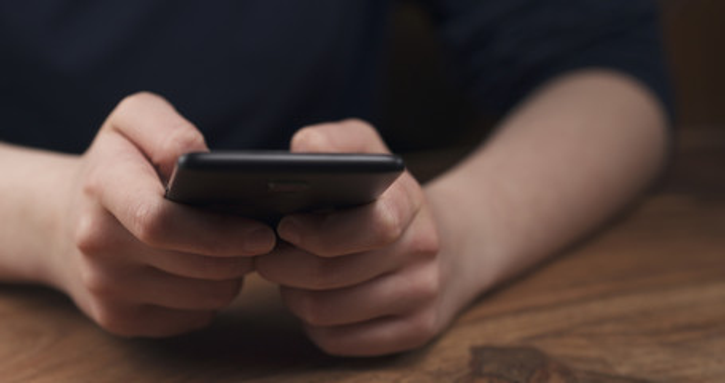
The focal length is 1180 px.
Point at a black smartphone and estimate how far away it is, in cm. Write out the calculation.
Pixel: (281, 181)
Edges: (166, 187), (402, 171)
Apparent span = √((402 − 166)² + (187 − 171)²) = 237 px
Physical span ≈ 8.2 cm
Distance from the camera = focal length × physical span ÷ apparent span = 1180 × 8.2 ÷ 237 = 40.8 cm
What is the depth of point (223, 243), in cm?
45.5
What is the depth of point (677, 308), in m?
0.603
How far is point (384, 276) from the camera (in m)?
0.521
